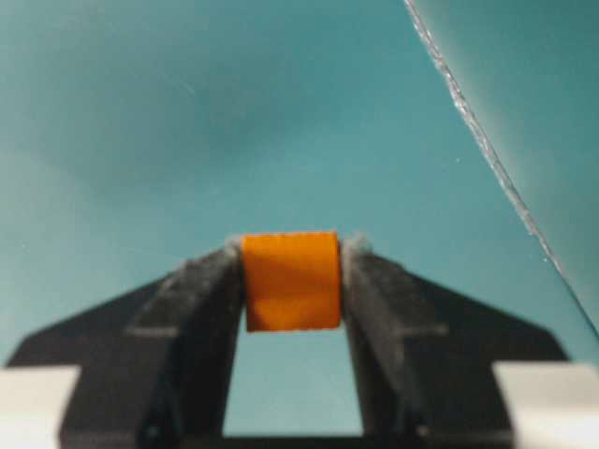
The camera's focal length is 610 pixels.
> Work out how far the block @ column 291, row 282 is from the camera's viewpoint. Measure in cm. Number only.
14.2
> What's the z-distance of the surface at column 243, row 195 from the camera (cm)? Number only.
30.7
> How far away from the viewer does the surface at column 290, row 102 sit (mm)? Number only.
312
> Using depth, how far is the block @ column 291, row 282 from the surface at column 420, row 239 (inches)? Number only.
7.2
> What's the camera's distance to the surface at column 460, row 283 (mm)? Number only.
311
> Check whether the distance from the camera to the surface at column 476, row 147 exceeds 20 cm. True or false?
true
